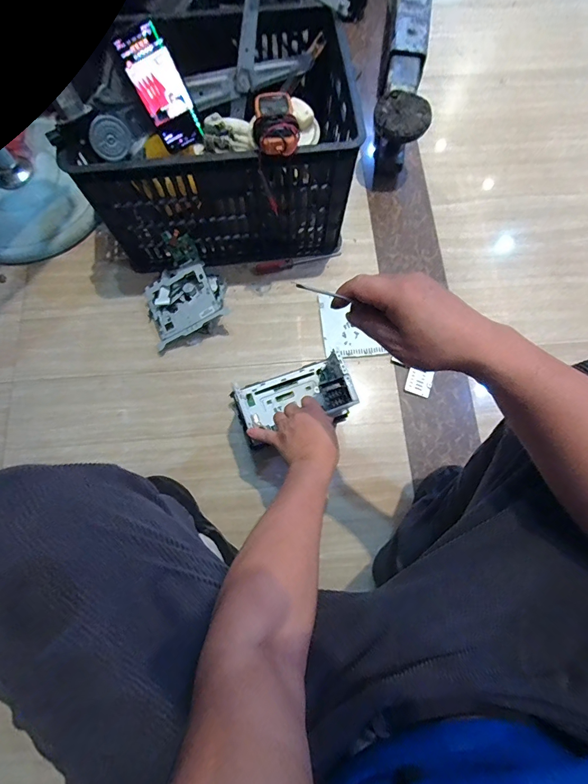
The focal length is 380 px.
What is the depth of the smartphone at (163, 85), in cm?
60.9
